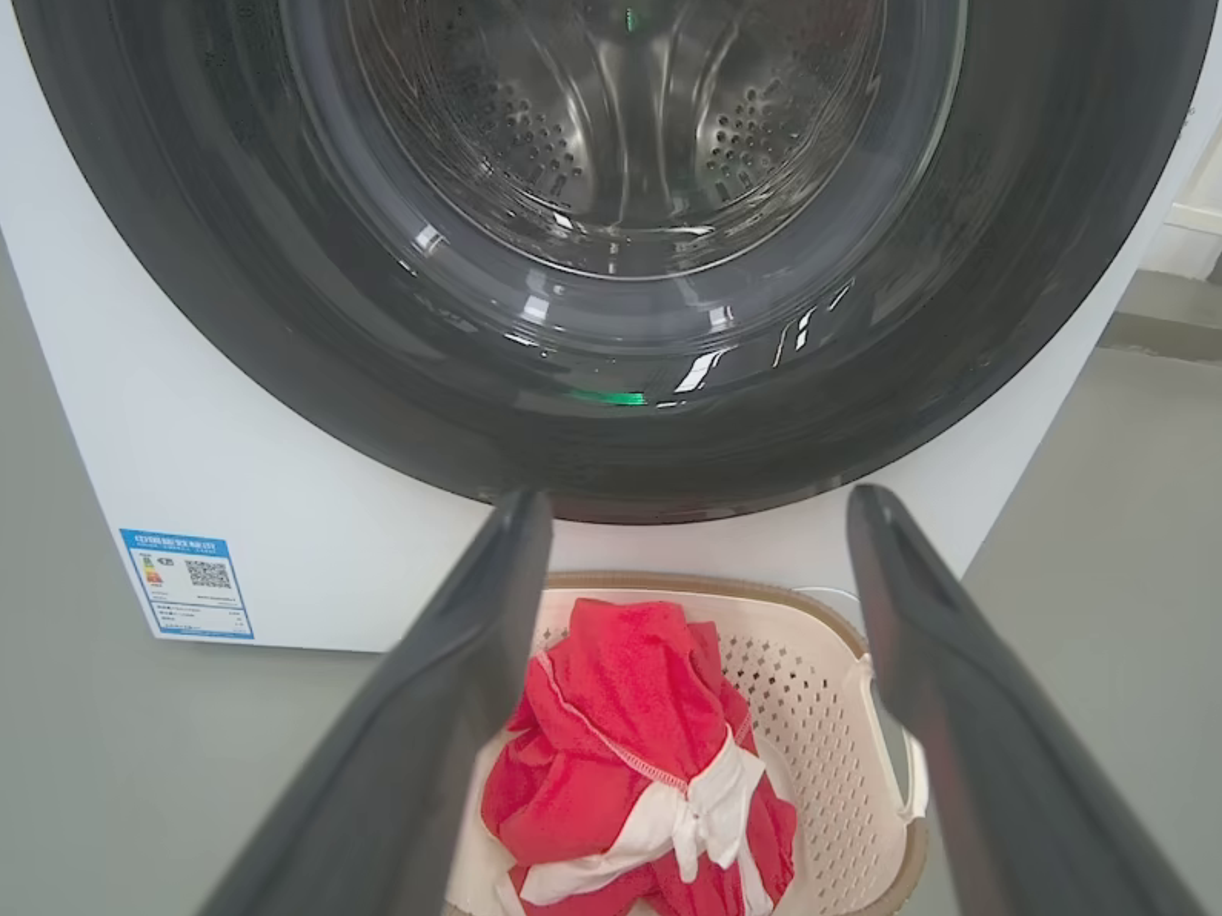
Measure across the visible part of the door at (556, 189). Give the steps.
True size ≈ 48.0 cm
Opposite edges: (91, 189), (1153, 189)
Size in pixels = 1153 - 91 = 1062 px
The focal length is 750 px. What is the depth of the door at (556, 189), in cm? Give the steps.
Distance from the camera = focal length · true size / size in pixels = 750 · 48.0 / 1062 = 33.9 cm
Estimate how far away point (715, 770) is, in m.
0.396
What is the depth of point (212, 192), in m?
0.334
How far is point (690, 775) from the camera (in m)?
0.388
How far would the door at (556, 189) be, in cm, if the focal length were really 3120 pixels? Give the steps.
Distance from the camera = focal length · true size / size in pixels = 3120 · 48.0 / 1062 = 141.0 cm
